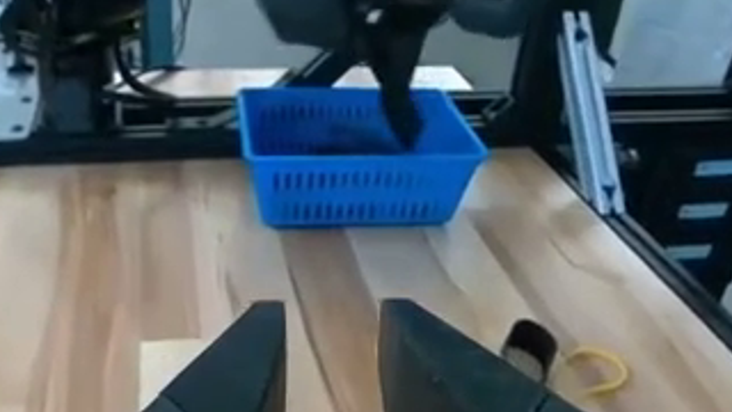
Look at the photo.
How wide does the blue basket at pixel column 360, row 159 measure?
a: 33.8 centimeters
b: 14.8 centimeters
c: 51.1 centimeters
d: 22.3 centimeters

b

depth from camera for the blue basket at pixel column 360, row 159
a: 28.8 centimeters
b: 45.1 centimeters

b

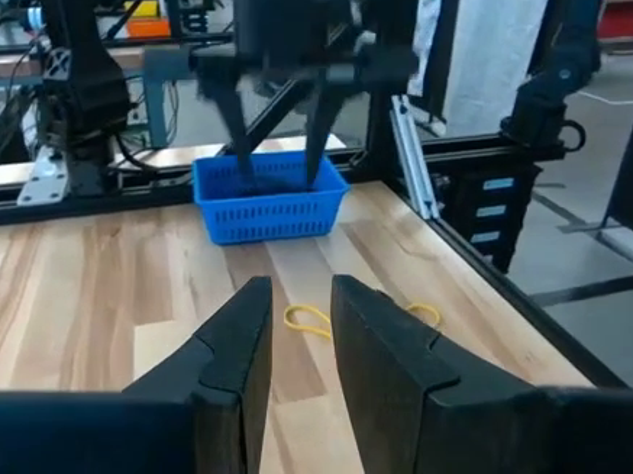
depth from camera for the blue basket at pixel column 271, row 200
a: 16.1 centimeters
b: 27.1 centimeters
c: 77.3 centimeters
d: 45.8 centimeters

d

